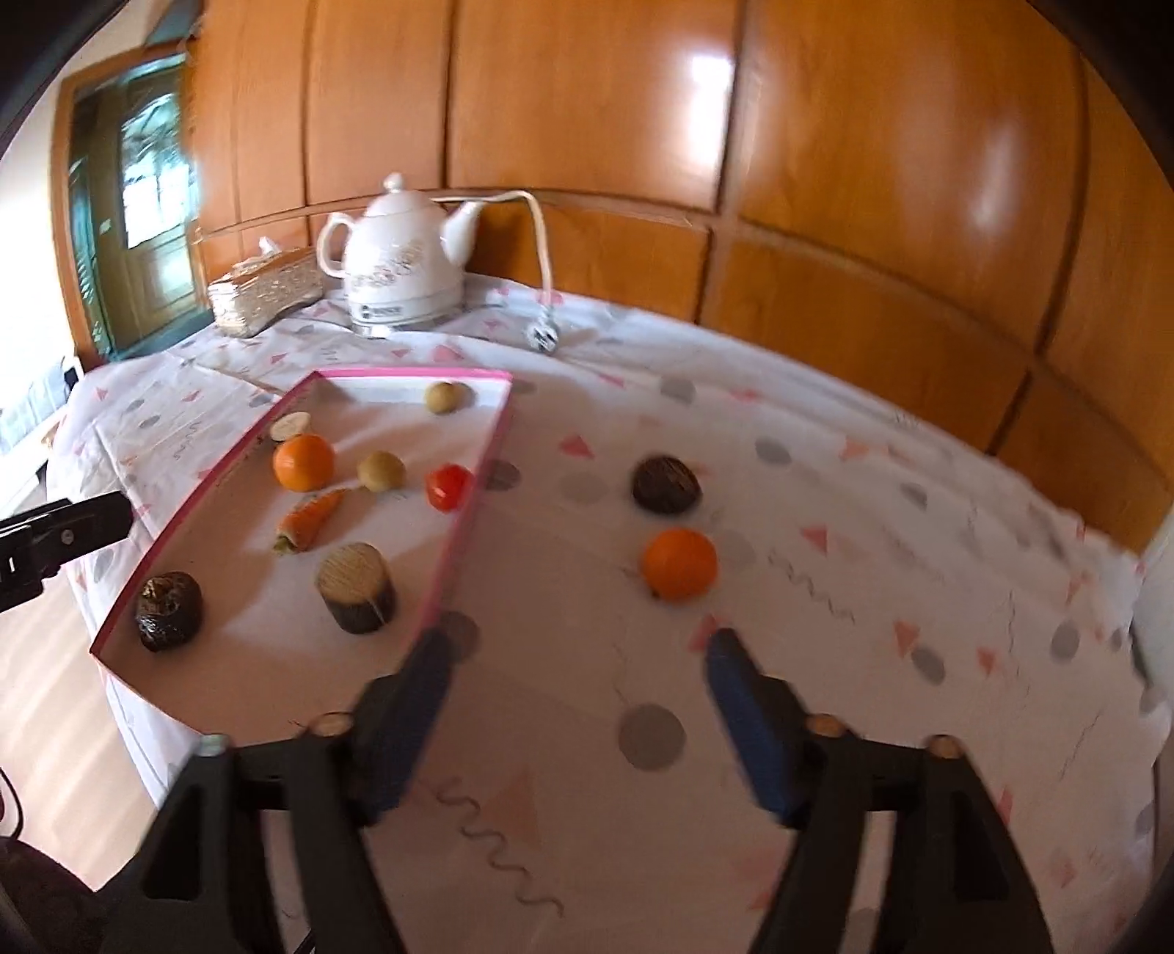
- Assuming x increases rightward, does the tray seen at x=271, y=660 have a larger x-coordinate than the image's centre pixel?
- no
- Suppose the photo fades out column by column, beginning on the left. Is the tray seen at x=271, y=660 gone before the middle of the picture?
- yes
